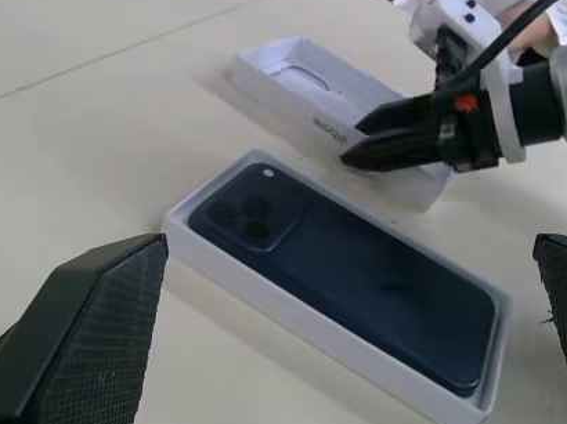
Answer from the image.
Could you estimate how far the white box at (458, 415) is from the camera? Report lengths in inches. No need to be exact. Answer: ~9 in
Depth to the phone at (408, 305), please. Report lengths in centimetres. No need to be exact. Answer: ~26 cm
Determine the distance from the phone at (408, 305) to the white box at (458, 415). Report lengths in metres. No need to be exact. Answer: ~0.05 m
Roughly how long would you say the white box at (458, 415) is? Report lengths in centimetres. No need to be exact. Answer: ~17 cm
